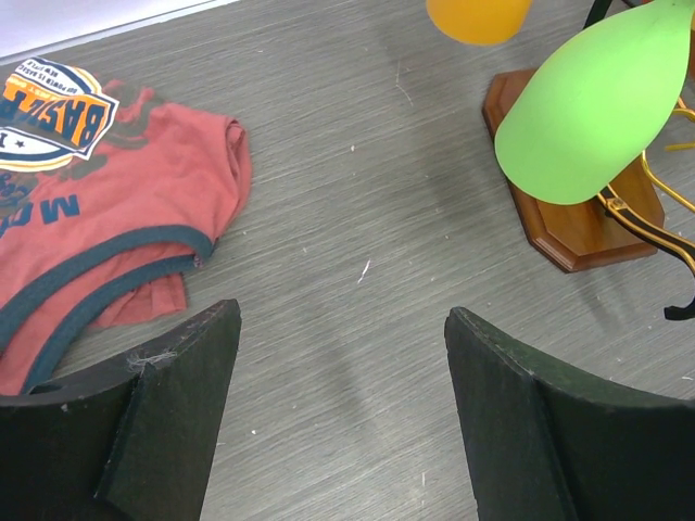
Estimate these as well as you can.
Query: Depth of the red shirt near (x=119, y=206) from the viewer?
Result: 34.9 centimetres
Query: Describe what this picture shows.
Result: Two dark gripper fingers reach over a gray wood-grain surface, with a red garment on the left and green and yellow-orange rounded objects by a wooden base on the right.
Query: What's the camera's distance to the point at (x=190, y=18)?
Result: 44.2 centimetres
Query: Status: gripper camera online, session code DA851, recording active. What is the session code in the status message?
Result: DA851
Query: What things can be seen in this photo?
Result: A red garment with dark trim, a green rounded object, part of a yellow-orange rounded object, a brown wooden base with curved metal pieces, and two dark gripper fingers on a gray surface.
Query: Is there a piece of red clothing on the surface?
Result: Yes, there is a piece of red clothing on the left.
